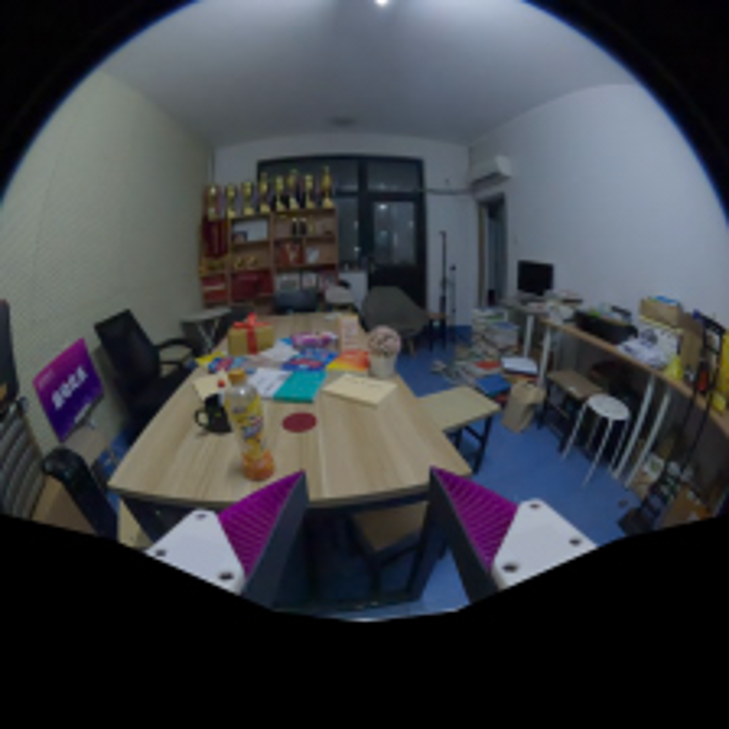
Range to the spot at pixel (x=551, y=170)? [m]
1.73 m.
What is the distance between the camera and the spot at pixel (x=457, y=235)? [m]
3.79 m.
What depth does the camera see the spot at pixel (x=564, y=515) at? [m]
1.05 m.
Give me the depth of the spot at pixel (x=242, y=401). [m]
0.44 m.
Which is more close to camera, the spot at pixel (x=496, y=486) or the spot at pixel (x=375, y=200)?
The spot at pixel (x=496, y=486).
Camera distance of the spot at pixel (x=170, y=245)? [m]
2.28 m.
